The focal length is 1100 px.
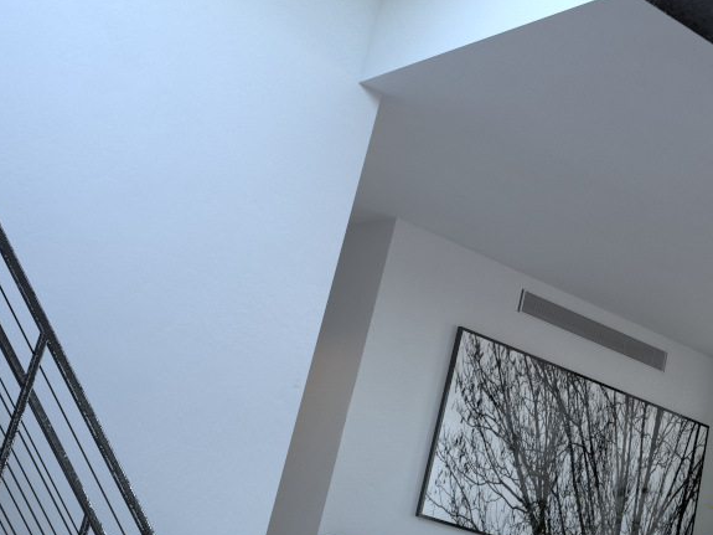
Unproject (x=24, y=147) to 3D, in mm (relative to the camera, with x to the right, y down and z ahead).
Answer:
(-1329, -480, 4338)

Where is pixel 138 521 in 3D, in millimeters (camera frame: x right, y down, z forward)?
(-712, 826, 3631)

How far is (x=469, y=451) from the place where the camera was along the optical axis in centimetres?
751

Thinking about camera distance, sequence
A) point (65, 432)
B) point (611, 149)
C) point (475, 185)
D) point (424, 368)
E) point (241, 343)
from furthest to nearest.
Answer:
point (424, 368) → point (475, 185) → point (611, 149) → point (241, 343) → point (65, 432)

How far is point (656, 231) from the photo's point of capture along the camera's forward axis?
20.6 feet

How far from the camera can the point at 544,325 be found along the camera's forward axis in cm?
799

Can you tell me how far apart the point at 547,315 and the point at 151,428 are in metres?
4.57

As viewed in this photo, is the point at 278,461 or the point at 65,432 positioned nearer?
the point at 65,432

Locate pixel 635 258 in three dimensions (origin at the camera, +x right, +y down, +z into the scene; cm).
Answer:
(173, -6, 689)

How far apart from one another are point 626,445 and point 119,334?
494cm

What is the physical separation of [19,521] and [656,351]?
5.78 m

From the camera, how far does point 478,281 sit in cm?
768

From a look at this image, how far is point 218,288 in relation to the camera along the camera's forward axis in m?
4.79

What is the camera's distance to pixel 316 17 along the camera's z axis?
16.9ft

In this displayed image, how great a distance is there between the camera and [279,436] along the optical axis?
16.1 feet

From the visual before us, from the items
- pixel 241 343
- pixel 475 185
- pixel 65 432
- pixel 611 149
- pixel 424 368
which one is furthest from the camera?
pixel 424 368

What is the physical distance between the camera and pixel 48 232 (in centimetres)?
438

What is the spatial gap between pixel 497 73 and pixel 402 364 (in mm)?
2931

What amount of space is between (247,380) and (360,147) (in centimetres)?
124

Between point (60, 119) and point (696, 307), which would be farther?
point (696, 307)

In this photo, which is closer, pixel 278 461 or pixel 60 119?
pixel 60 119

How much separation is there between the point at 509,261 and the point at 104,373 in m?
3.85

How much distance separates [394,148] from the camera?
6.02 meters
